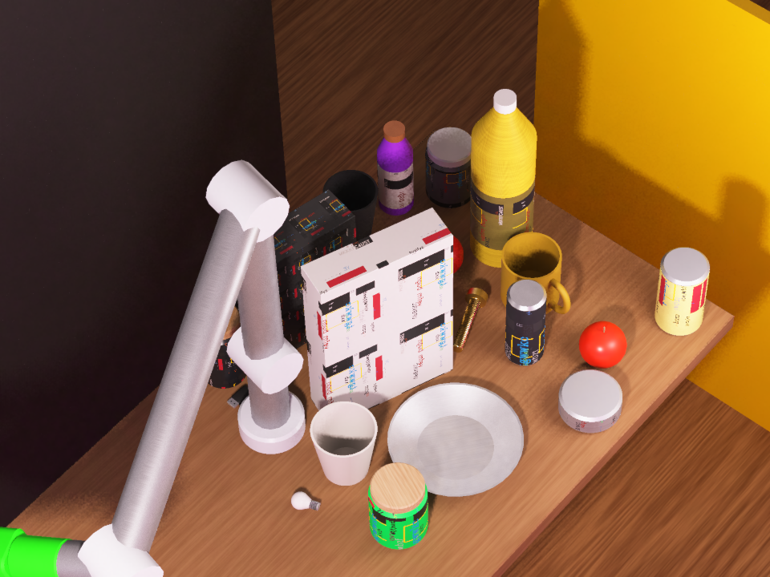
* **depth to the bulb near column 304, row 502:** 319cm.
* **the plate near column 457, row 438 distance to camera:** 326cm.
* **depth reading for the bottle near column 395, row 171:** 342cm.
* **the mug near column 536, row 266 z-depth:** 342cm.
* **depth order point column 217, row 199 vs point column 487, row 223 - farther:** Point column 487, row 223.
* **point column 570, row 542 depth (from camera):** 390cm.
* **distance from camera to point column 374, row 385:** 326cm.
* **point column 217, row 362 z distance from camera:** 327cm.
